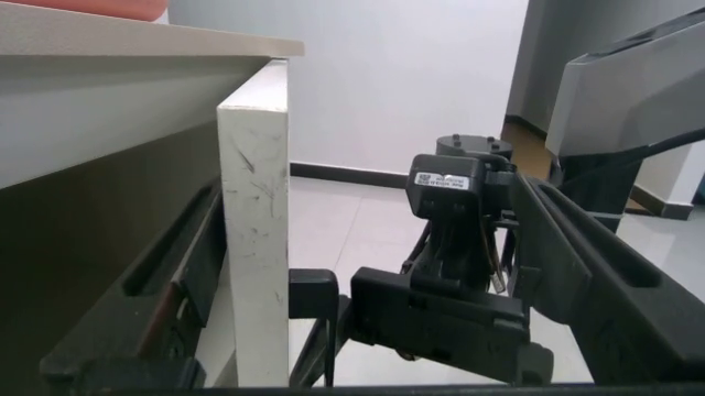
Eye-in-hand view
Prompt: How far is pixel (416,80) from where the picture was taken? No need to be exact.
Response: Its depth is about 1.5 m.

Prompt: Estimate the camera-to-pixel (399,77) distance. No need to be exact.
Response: Approximately 1.4 m.

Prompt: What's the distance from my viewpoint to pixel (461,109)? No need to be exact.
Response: Depth: 1.5 m.

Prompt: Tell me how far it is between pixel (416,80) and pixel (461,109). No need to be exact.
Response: 0.2 m or so.

